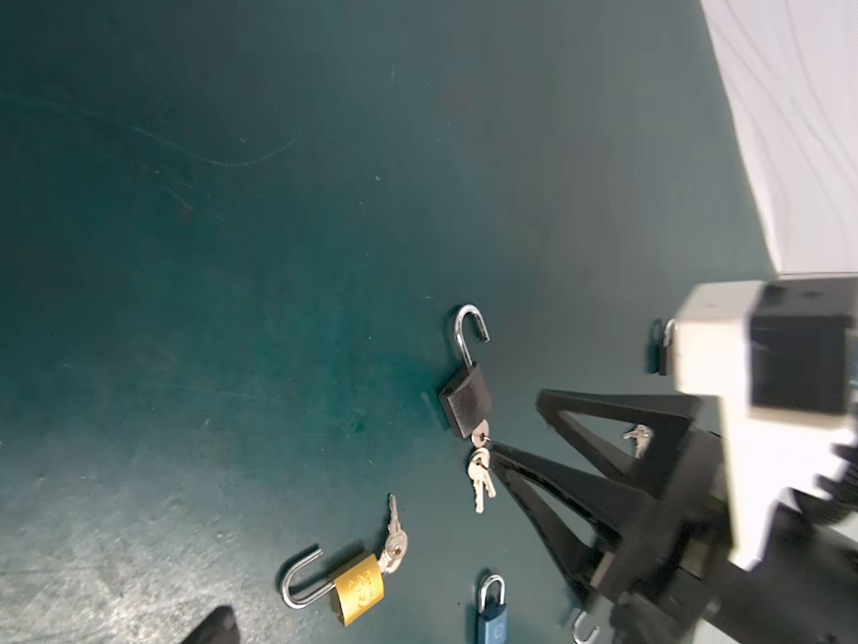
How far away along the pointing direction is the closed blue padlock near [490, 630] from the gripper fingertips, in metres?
0.139 m
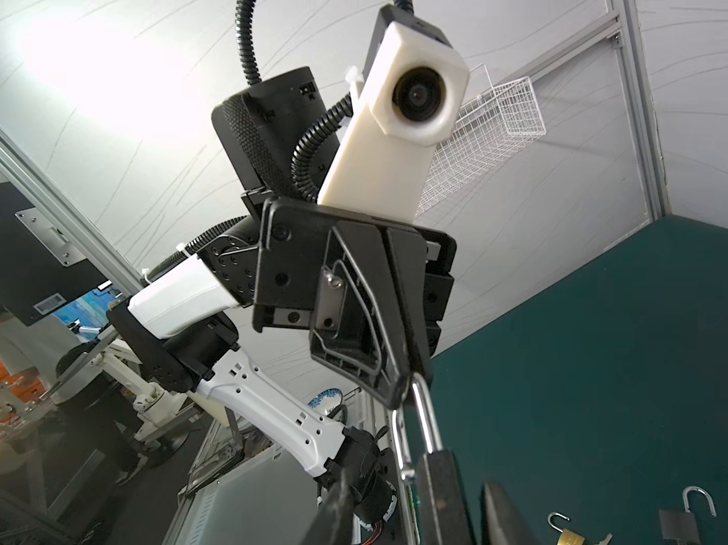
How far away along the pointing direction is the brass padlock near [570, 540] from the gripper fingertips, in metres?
0.179 m
